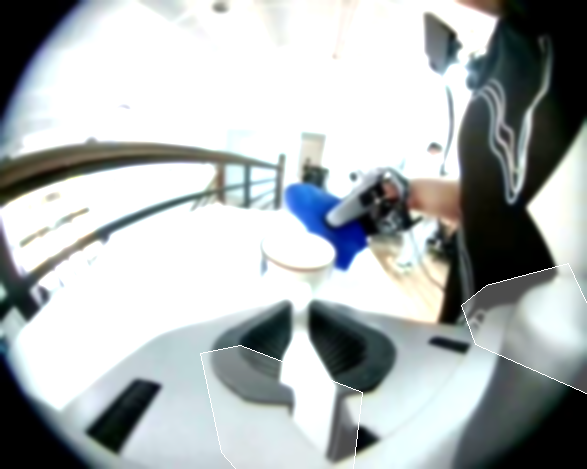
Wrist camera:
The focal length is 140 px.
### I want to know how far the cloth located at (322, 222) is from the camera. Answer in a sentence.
The picture puts the cloth located at (322, 222) at a depth of 7.7 inches.

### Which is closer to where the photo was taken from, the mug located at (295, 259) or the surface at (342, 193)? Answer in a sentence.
Looking at the mug located at (295, 259) and the surface at (342, 193), what sits nearer the lens is the mug located at (295, 259).

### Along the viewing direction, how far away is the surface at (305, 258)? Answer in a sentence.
The distance between the lens and the surface at (305, 258) is 6.1 inches.

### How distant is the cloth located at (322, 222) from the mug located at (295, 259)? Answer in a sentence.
The Euclidean distance from the mug located at (295, 259) to the cloth located at (322, 222) measures 2.8 inches.

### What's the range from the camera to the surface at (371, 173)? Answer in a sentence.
Relative to the camera, the surface at (371, 173) sits at a depth of 8.2 inches.

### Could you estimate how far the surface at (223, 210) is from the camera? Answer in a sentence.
Relative to the camera, the surface at (223, 210) sits at a depth of 20.1 inches.

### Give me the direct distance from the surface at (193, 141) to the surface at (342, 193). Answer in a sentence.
The surface at (342, 193) lies at a distance from the surface at (193, 141) of about 166.6 inches.

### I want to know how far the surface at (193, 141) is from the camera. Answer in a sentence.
The surface at (193, 141) is at a depth of 113.1 inches.

